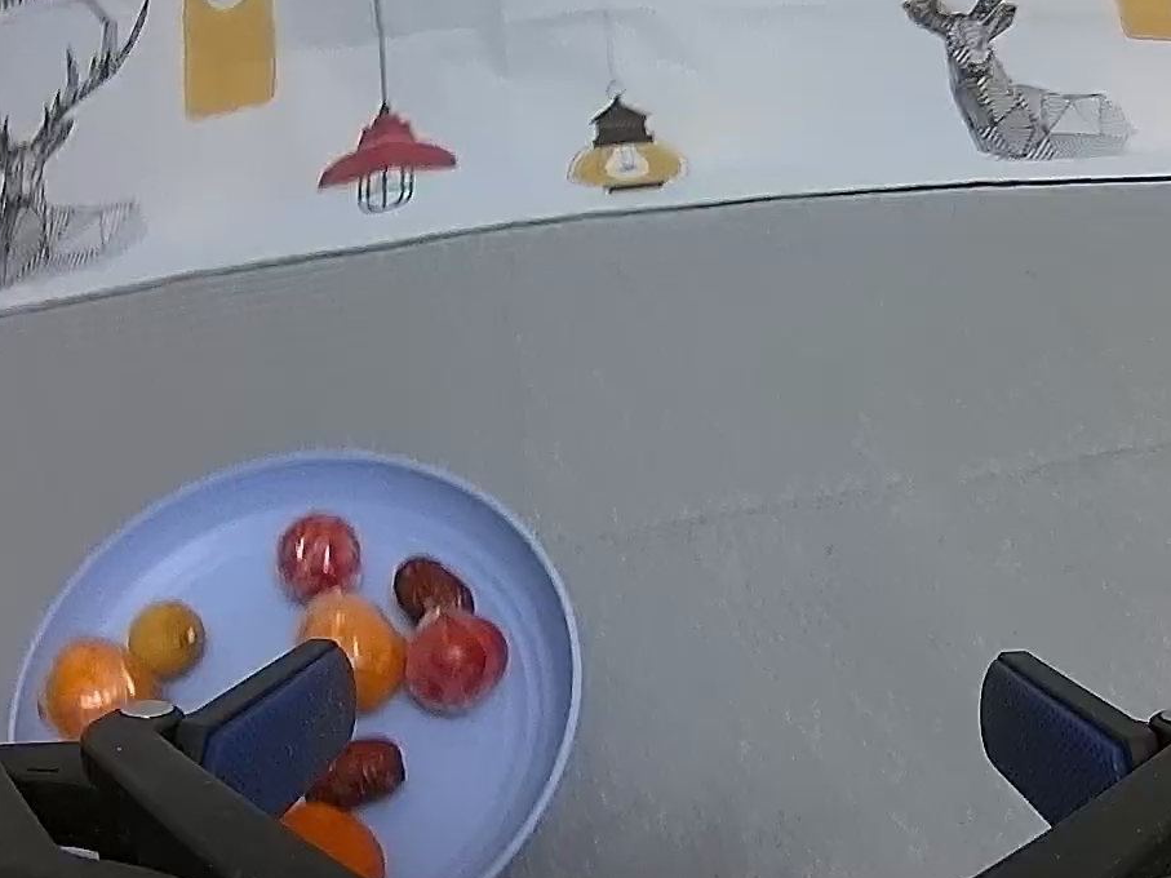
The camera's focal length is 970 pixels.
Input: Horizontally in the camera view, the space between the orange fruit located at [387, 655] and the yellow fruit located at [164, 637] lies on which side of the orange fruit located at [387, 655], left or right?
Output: Left.
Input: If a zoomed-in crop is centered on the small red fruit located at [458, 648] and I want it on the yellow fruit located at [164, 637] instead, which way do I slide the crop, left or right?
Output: Left.
